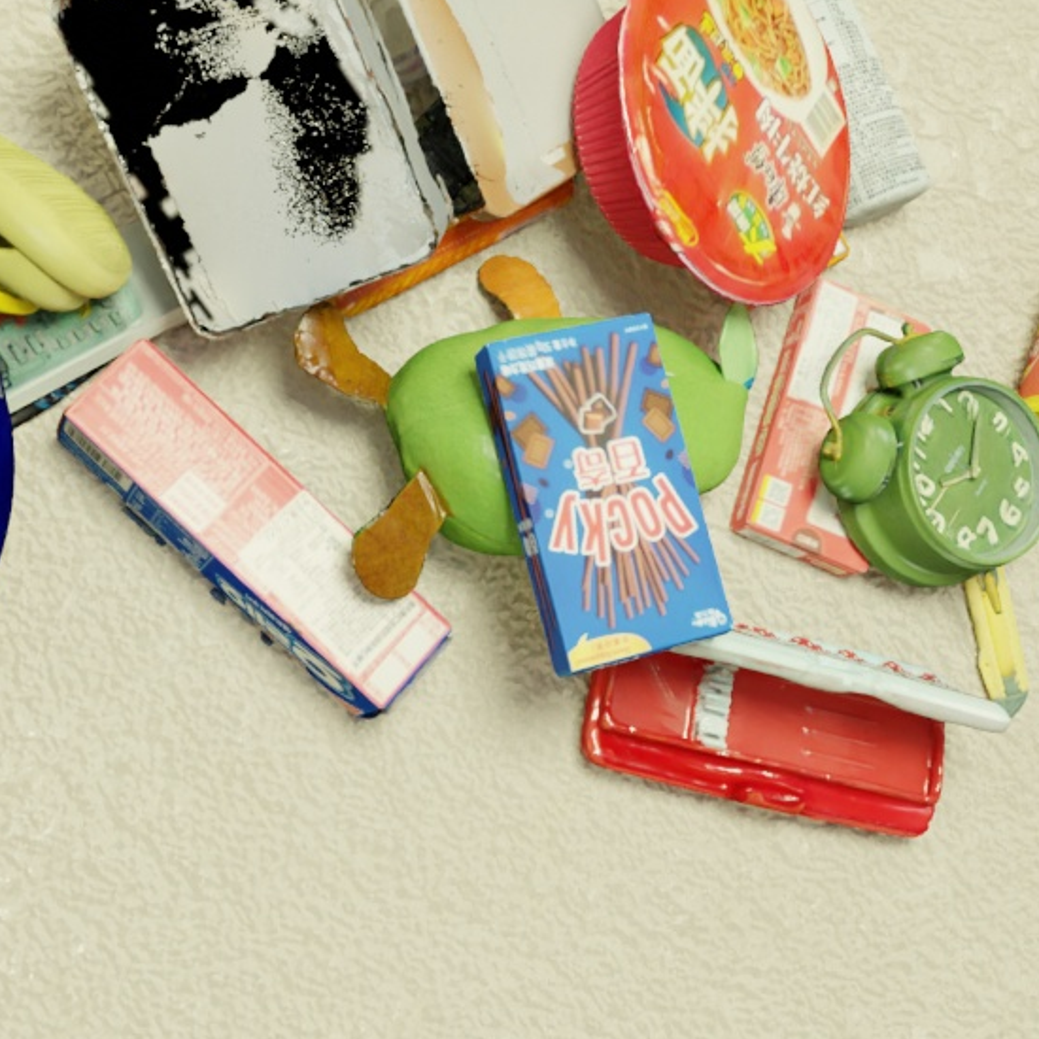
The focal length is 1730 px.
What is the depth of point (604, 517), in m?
0.793
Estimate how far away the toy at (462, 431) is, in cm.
87.0
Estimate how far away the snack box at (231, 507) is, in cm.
83.4
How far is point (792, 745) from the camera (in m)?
0.830
